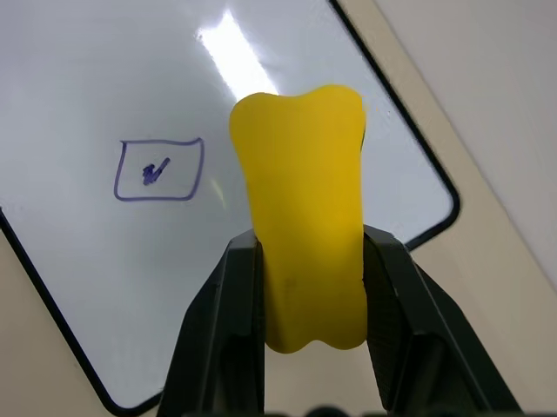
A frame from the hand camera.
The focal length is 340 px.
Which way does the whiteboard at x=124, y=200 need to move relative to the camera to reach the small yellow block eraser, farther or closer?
closer

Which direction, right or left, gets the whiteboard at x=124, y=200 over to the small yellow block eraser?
right

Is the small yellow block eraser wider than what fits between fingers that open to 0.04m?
nope

